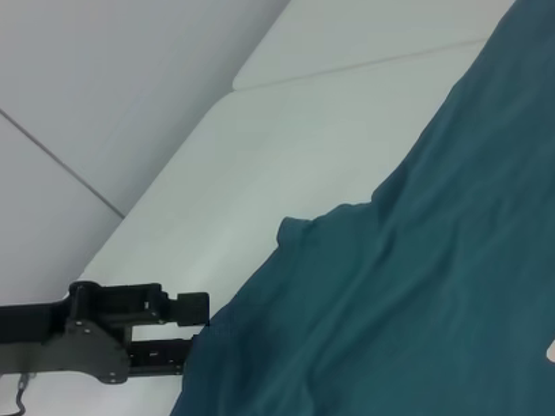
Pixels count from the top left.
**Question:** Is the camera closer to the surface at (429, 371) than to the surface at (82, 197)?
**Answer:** Yes.

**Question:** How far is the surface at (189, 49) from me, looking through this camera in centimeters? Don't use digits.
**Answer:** Ninety-one centimetres.

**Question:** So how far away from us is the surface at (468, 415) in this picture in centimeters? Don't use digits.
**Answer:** Thirty-five centimetres.

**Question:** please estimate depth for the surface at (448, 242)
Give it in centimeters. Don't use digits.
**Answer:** Forty-four centimetres.

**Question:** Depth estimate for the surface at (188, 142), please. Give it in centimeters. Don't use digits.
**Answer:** Eighty-six centimetres.

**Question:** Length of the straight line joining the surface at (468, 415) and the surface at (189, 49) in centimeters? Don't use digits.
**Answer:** Sixty-four centimetres.

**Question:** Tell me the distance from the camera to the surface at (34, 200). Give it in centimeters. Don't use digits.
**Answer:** Eighty-four centimetres.

